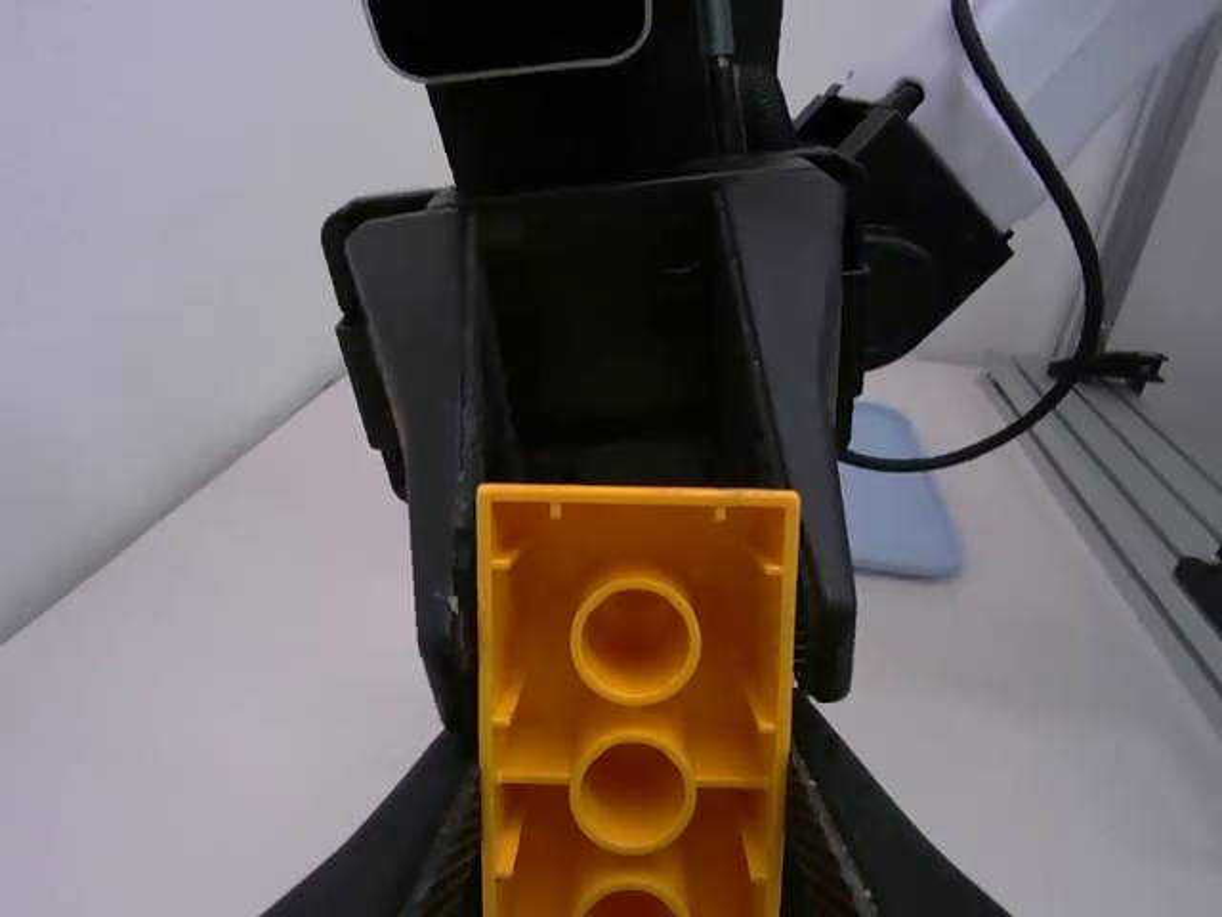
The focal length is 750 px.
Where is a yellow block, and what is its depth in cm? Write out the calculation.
Position in the image: (638, 602)
Endpoints: (480, 701), (789, 701)
Apparent size = 789 - 480 = 309 px
Physical size: about 3.0 cm
Distance = focal length * physical size / apparent size = 750 * 3.0 / 309 = 7.3 cm
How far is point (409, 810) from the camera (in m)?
0.064
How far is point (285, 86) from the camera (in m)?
0.635
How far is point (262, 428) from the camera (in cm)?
66.1
